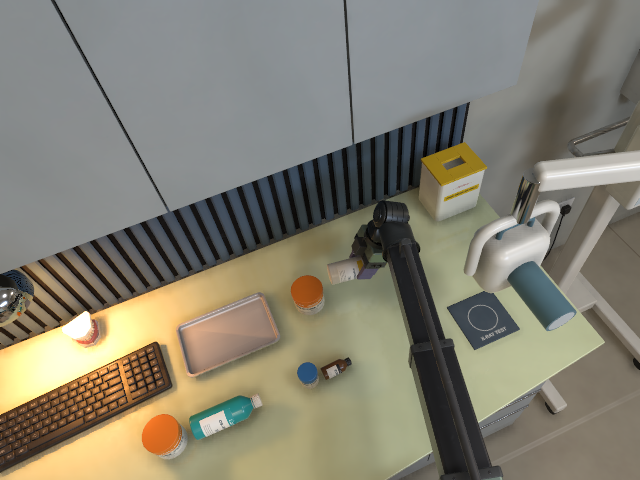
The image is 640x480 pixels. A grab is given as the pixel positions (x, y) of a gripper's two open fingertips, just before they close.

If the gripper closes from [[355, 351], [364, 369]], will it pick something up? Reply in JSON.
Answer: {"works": false, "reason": "misses"}

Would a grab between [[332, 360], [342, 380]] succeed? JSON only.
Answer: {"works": true}

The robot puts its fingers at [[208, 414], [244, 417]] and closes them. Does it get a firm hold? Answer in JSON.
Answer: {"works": false, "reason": "too_narrow"}

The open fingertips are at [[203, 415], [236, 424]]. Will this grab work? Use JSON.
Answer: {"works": false, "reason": "too_narrow"}

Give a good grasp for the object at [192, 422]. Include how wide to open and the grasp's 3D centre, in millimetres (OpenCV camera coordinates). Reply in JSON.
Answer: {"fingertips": [[226, 397], [226, 435]], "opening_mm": 87, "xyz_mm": [-217, 407, 1137]}

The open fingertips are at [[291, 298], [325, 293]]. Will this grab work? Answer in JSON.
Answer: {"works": true}

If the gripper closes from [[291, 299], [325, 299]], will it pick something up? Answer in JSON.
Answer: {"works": true}

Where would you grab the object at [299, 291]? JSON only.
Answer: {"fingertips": [[291, 298], [324, 290]]}

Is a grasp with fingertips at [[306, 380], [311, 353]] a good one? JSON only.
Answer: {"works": false, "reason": "finger_hits_object"}

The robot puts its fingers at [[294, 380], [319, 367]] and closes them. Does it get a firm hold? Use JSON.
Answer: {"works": true}

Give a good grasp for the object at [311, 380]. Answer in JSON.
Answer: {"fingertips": [[295, 381], [322, 372]]}

